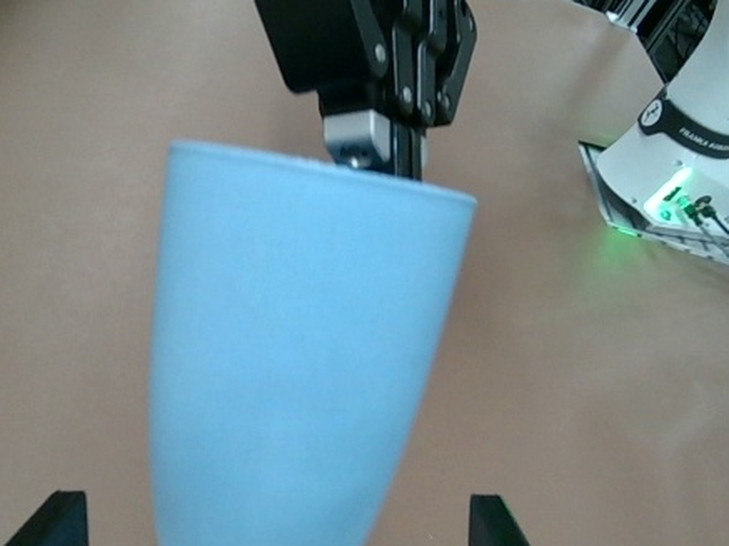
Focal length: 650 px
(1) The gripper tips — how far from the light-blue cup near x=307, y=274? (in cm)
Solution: ~7.0 centimetres
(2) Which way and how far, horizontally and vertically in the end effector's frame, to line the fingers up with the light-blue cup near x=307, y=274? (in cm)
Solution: right 0.6 centimetres and up 5.4 centimetres
